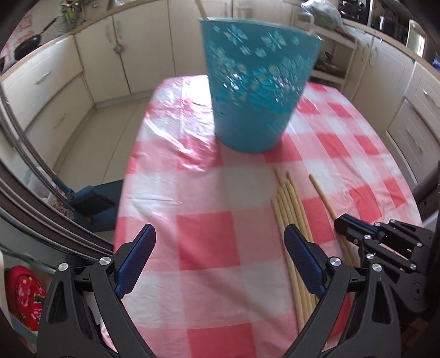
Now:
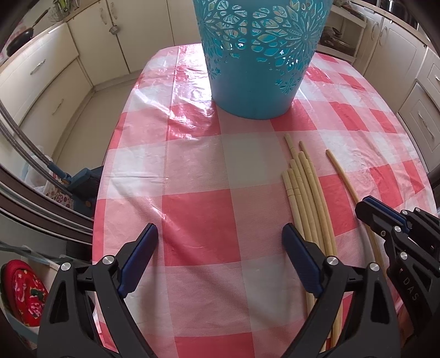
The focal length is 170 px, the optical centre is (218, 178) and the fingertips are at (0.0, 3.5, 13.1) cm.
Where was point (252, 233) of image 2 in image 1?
[249, 244]
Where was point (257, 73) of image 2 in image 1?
[254, 119]
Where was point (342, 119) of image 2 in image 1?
[326, 148]
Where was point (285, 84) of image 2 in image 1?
[276, 125]
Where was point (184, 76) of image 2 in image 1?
[189, 110]
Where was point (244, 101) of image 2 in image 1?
[242, 139]
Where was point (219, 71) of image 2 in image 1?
[223, 114]
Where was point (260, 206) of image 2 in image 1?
[255, 224]
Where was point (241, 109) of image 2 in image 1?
[239, 145]
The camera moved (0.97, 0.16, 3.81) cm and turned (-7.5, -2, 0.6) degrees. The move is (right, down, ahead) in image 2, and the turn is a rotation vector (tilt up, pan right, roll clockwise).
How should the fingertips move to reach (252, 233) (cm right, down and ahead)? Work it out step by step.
Match in image 1: (249, 244)
Lens distortion: too large to triangulate
Depth ≈ 11.6 cm
Right of the camera ≈ 2.4 cm
Down from the camera ≈ 4.0 cm
Offset = (right, down, depth) − fingertips = (2.4, 4.0, 11.6) − (0.0, 3.5, 13.1) = (2.4, 0.5, -1.5) cm
Between the fingers? maybe
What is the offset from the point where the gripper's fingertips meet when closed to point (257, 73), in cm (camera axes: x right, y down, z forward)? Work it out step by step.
Match in image 1: (254, 119)
Lens distortion: too large to triangulate
Depth ≈ 11.7 cm
Right of the camera ≈ 3.2 cm
Down from the camera ≈ -8.6 cm
Offset = (right, down, depth) − fingertips = (3.2, -8.6, 11.7) − (0.0, 3.5, 13.1) = (3.2, -12.1, -1.4) cm
Between the fingers? no
